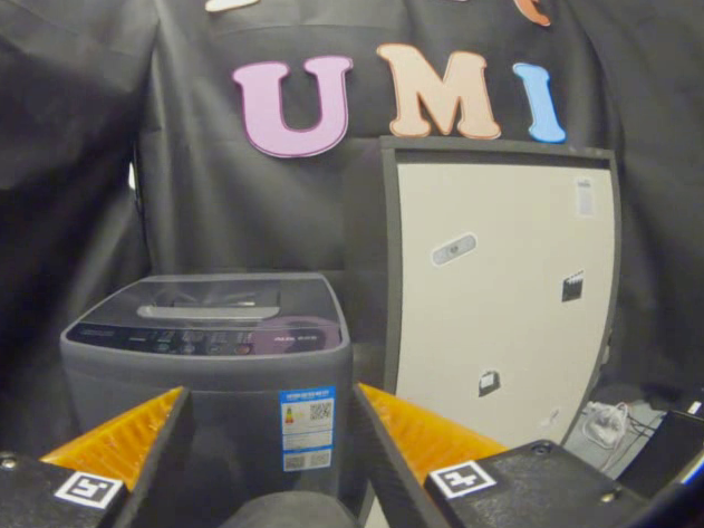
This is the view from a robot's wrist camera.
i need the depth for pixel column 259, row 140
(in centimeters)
It's 54 centimeters away.
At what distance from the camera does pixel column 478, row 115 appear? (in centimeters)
Maybe 58 centimeters.
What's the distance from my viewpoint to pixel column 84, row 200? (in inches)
18 inches.
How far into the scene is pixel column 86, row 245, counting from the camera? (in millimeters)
Approximately 452 millimeters.
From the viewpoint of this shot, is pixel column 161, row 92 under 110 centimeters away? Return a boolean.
true
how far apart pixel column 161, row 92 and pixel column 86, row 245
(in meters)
roughly 0.32 meters
